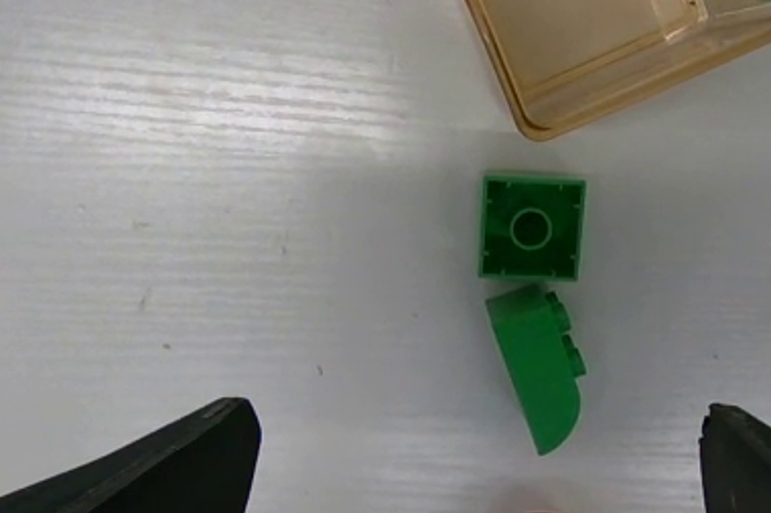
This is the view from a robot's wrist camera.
Relative to the photo, should the green sloped brick at (542, 363) be pushed down or up so it arrives at the green square brick at (532, 226)?

up

Should the green square brick at (532, 226) go left or right if it is to be horizontally centred in this photo?

left

For grasp planning: is the width of the green sloped brick at (542, 363) less than 60 mm? Yes or no?

Yes.

